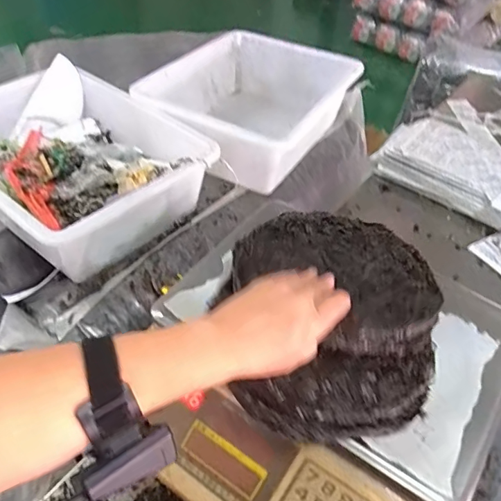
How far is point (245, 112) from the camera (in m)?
0.77
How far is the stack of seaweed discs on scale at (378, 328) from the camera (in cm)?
43.3
